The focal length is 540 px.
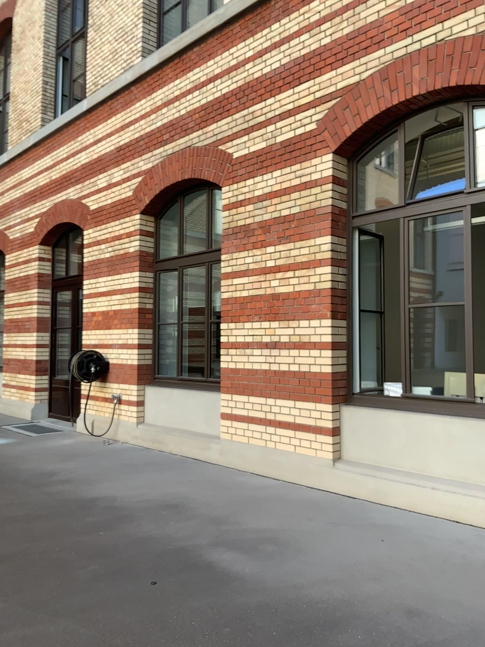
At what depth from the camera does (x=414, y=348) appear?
15.6 feet

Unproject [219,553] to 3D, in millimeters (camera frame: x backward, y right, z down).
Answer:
(-3516, -154, 1499)

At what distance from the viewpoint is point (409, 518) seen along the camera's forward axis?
4.11m

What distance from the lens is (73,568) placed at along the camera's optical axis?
332cm

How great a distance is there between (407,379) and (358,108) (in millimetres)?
2461

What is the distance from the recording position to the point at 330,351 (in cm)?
496

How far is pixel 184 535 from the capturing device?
12.6ft

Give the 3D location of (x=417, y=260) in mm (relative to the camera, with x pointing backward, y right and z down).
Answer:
(-4727, 1507, -533)

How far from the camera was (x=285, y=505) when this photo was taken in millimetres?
4484

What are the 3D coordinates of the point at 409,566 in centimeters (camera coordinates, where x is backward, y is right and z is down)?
(-328, 100, 147)

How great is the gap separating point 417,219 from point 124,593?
3.66 meters

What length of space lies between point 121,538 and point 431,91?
163 inches

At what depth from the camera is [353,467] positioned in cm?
484

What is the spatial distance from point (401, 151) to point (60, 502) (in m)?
4.29

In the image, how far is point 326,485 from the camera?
4863mm

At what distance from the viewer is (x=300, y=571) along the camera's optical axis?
10.6 feet

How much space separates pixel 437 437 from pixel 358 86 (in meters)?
3.19
